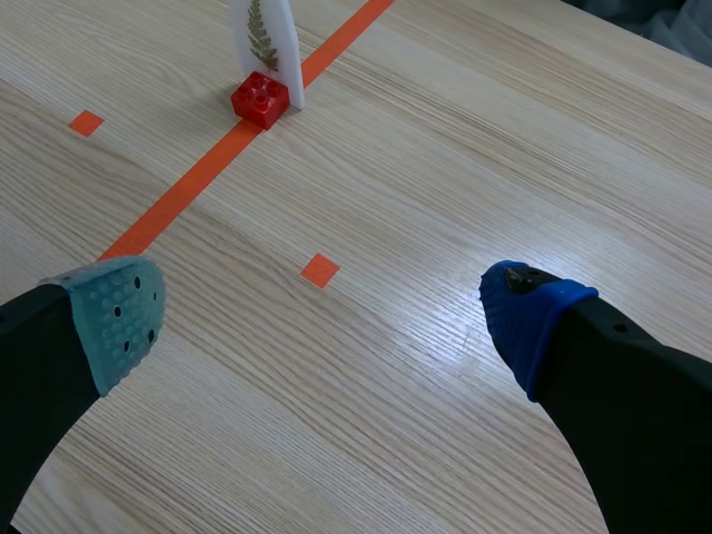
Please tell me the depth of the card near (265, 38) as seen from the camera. 0.31 metres
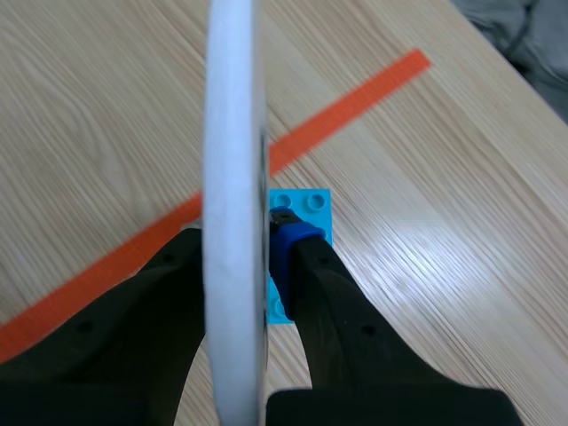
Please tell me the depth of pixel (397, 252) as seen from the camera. 0.25 metres
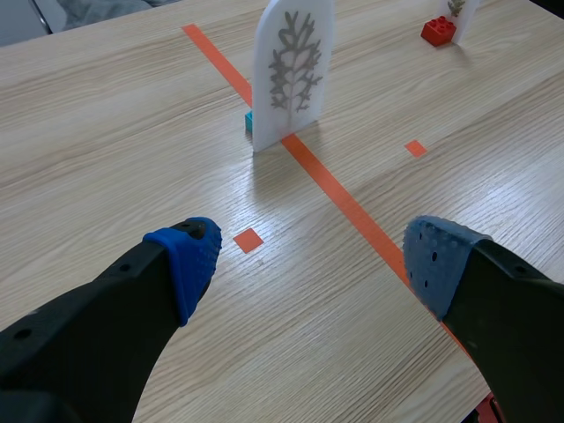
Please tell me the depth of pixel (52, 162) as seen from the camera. 0.34 metres
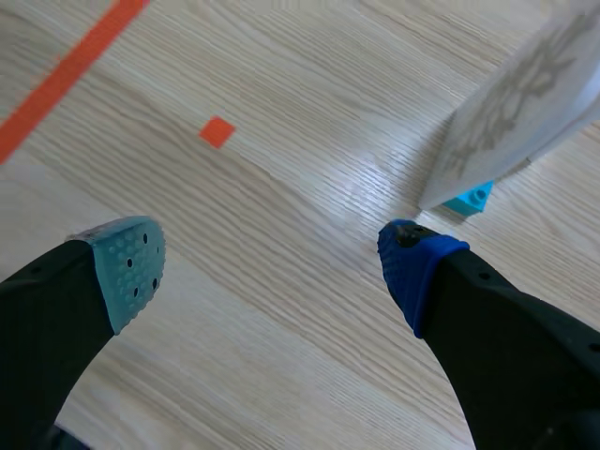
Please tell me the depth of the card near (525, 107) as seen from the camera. 0.17 metres
